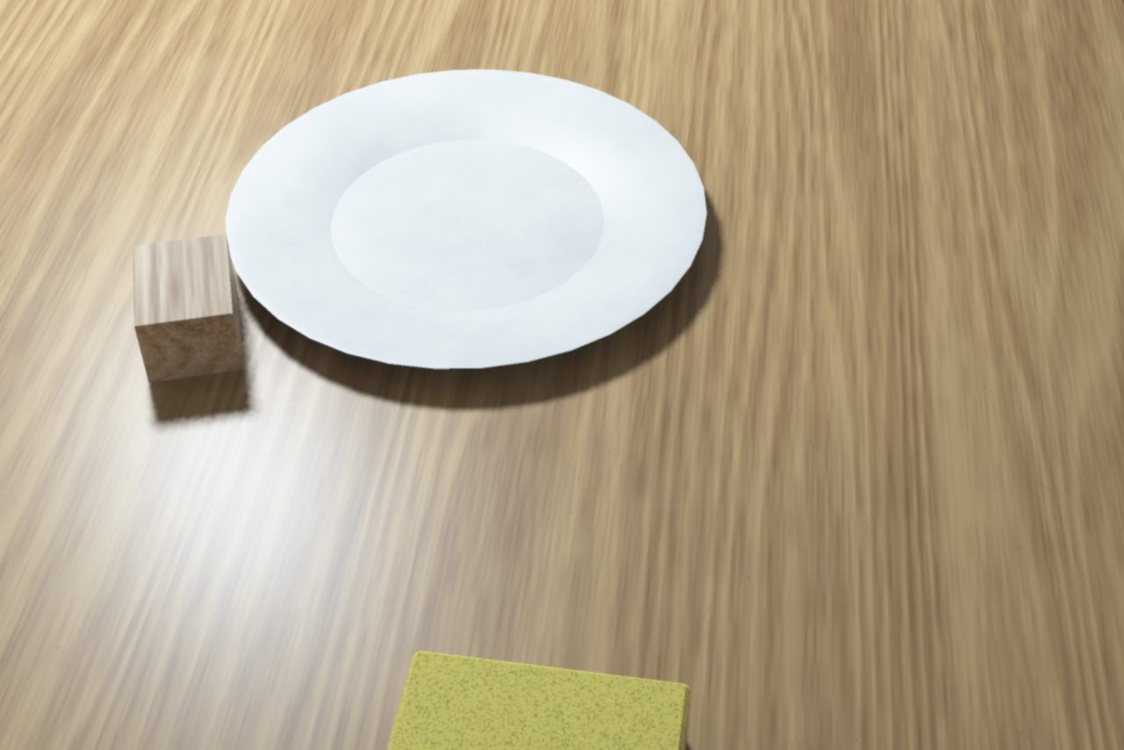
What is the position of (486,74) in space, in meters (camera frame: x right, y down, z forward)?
(-0.044, -0.174, 0.943)

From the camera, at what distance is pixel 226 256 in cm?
79.2

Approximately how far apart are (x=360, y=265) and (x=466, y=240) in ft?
0.188

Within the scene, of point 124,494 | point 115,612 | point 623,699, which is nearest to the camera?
point 623,699

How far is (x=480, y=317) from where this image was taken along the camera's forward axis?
80.4 cm

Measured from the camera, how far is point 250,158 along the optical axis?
91.1cm

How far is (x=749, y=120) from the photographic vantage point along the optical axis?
3.062 feet

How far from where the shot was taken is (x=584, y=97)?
0.926m

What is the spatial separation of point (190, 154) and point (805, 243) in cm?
34.7

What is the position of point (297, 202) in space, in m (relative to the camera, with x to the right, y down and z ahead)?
(-0.141, -0.092, 0.866)

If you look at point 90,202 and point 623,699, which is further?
point 90,202

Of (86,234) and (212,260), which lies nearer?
(212,260)

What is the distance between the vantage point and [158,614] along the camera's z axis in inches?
26.84

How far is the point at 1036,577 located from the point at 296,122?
0.470m

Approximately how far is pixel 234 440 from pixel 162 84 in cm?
30.4

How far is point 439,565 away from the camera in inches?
27.54

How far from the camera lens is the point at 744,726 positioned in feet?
2.098
